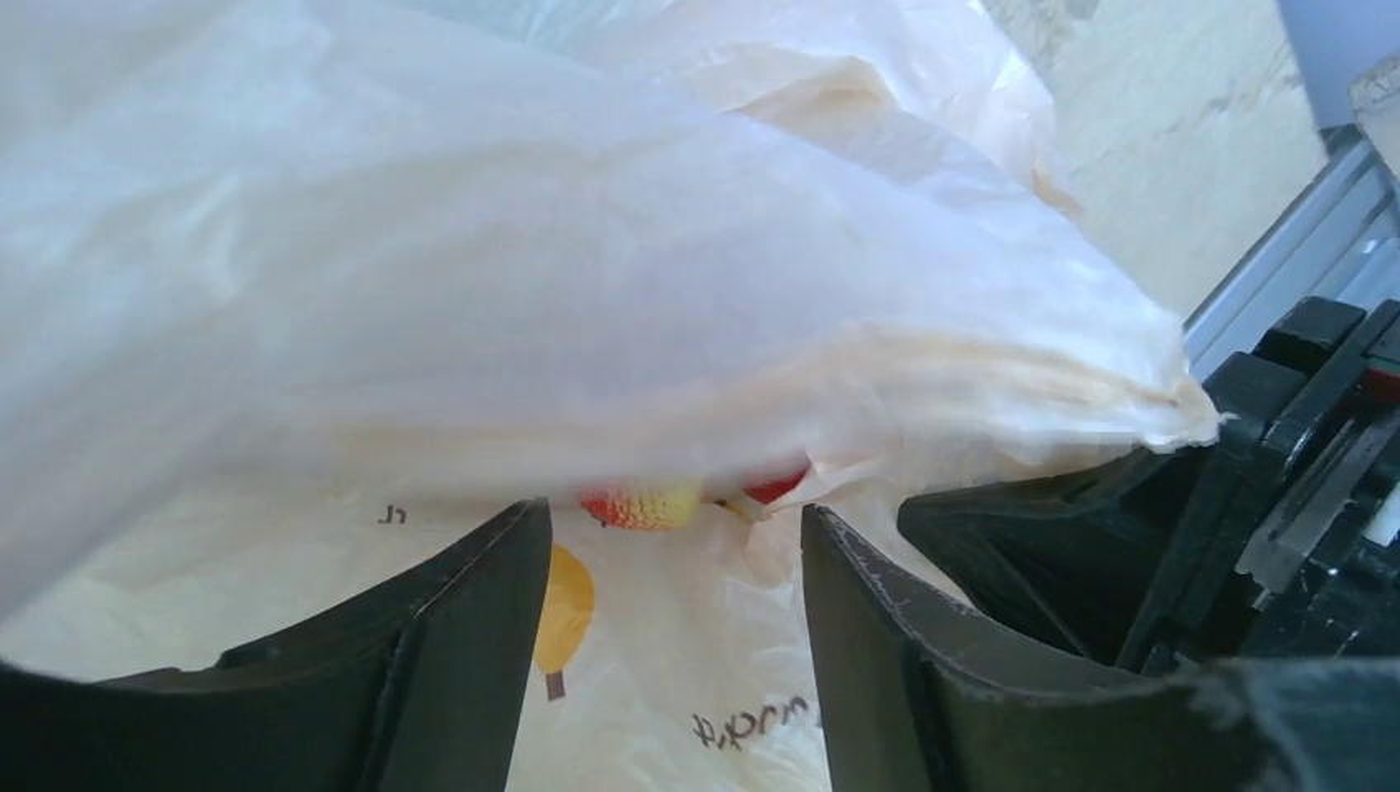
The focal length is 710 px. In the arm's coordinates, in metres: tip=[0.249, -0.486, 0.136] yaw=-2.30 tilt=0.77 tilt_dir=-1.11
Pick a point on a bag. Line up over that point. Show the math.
Bag: at (425, 279)
Where the gripper would land: (573, 425)
Offset right in the picture: about -0.047 m
Offset up in the picture: about 0.052 m
Picture right, in the arm's axes = (cos(yaw), sin(yaw)) = (cos(-2.30), sin(-2.30)) = (-0.666, -0.746)
Picture up, in the arm's axes = (-sin(yaw), cos(yaw)) = (0.746, -0.666)
Move = offset right * picture right + offset up * picture up = -0.047 * (-0.666, -0.746) + 0.052 * (0.746, -0.666) = (0.070, 0.000) m
New position = tip + move = (0.249, -0.486) + (0.070, 0.000) = (0.319, -0.486) m
Distance to move = sqrt(0.070^2 + 0.000^2) = 0.070 m
Lined up before the move (within 0.02 m)? 0.070 >= 0.02, so no
